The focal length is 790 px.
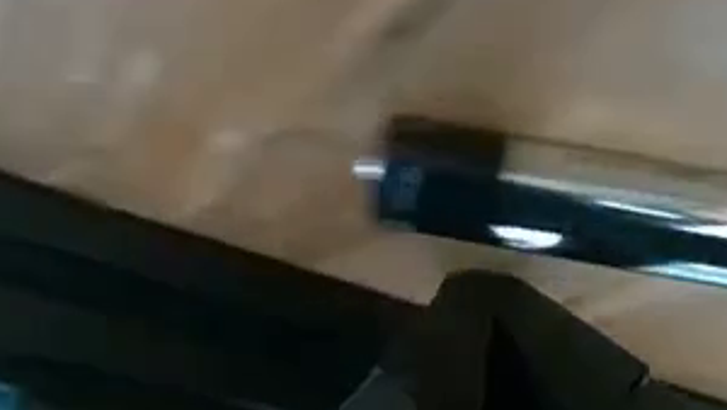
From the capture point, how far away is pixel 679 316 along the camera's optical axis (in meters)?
0.106

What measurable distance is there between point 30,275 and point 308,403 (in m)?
0.041

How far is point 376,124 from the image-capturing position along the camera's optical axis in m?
0.076

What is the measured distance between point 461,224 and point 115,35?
3.7 centimetres

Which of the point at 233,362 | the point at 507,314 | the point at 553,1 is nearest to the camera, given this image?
the point at 553,1

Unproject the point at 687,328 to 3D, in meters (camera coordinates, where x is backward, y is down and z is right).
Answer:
(-0.109, 0.018, 0.046)

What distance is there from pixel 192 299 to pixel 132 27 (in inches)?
1.96

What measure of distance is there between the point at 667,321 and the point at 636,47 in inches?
2.45

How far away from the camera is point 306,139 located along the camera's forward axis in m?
0.082

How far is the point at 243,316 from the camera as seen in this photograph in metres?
0.113

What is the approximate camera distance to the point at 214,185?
0.097 meters

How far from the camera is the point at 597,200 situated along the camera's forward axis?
0.073 metres

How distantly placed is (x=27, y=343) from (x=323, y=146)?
0.157 ft

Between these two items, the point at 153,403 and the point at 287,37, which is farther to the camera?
the point at 153,403

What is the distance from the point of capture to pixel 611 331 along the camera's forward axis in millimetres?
116

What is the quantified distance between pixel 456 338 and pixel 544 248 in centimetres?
1.3

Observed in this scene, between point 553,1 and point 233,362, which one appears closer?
point 553,1

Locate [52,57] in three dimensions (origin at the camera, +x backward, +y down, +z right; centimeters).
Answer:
(-7.7, -1.4, -3.0)

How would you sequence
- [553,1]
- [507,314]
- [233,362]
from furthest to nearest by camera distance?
[233,362], [507,314], [553,1]

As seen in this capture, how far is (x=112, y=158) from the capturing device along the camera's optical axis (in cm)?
9.6

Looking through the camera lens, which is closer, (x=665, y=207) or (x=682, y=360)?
(x=665, y=207)

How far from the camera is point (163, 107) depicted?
3.22 inches

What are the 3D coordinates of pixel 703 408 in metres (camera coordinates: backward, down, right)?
(-0.140, 0.037, 0.062)
